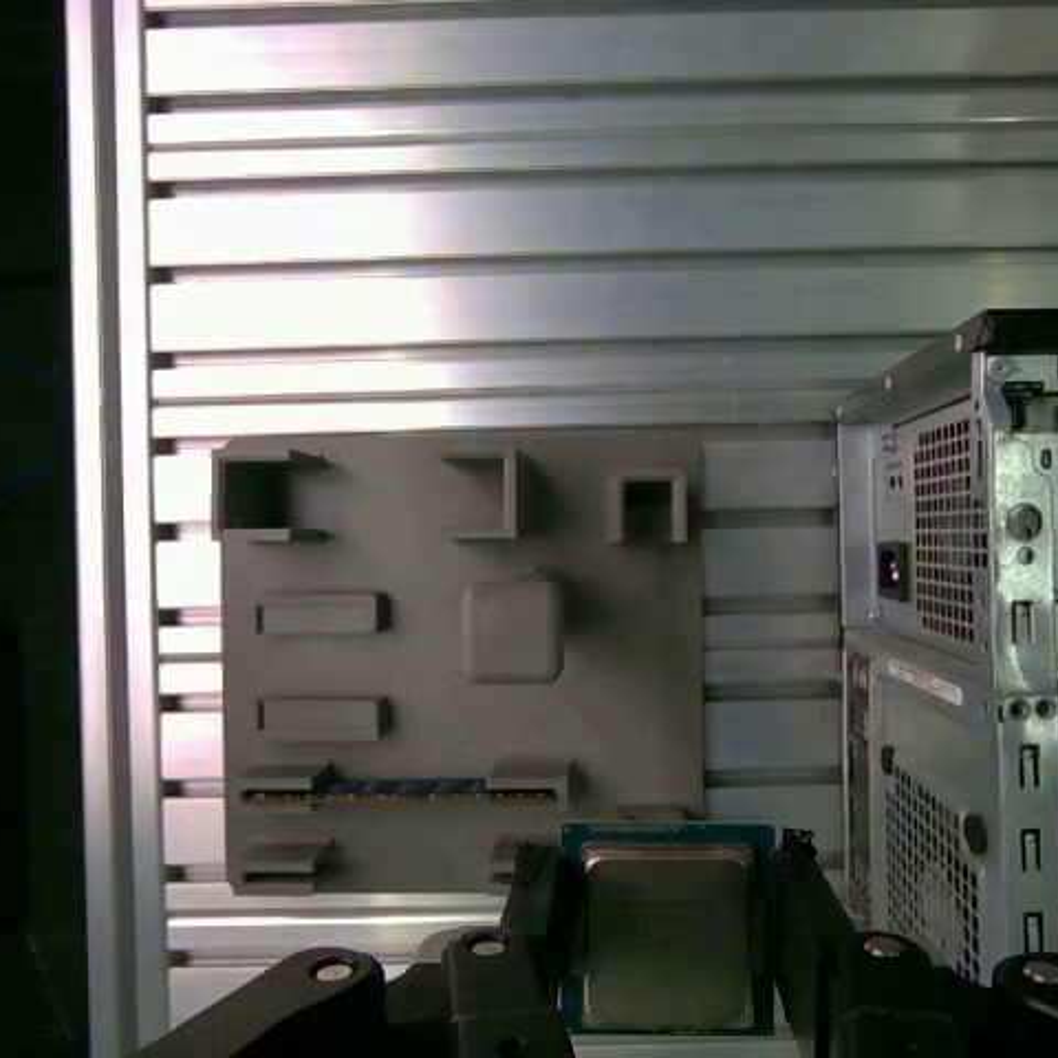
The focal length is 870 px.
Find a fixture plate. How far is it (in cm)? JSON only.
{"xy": [466, 640], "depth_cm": 25.7}
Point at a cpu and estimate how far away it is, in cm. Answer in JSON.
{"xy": [666, 937], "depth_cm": 14.3}
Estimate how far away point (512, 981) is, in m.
0.100
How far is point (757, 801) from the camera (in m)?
0.401
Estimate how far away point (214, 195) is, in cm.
40.4
